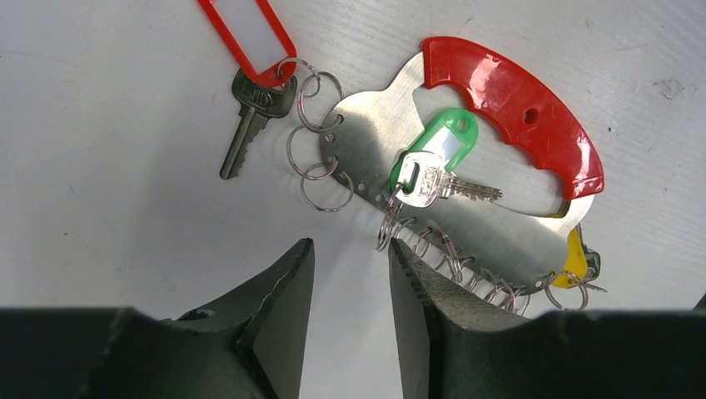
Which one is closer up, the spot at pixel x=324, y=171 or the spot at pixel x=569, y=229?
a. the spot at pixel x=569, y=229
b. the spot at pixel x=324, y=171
b
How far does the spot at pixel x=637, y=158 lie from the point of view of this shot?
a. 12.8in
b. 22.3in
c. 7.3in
c
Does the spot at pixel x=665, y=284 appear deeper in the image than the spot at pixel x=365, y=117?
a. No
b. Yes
b
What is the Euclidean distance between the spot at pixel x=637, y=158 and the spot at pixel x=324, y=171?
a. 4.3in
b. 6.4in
b
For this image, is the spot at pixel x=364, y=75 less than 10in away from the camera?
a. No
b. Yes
b
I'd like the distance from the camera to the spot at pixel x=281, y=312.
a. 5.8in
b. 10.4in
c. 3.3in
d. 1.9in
c
